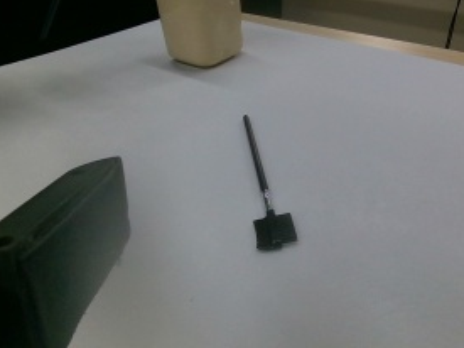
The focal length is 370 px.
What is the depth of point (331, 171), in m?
0.281
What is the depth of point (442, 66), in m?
0.428
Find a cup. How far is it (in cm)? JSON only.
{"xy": [198, 14], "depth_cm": 42.1}
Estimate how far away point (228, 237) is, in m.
0.233
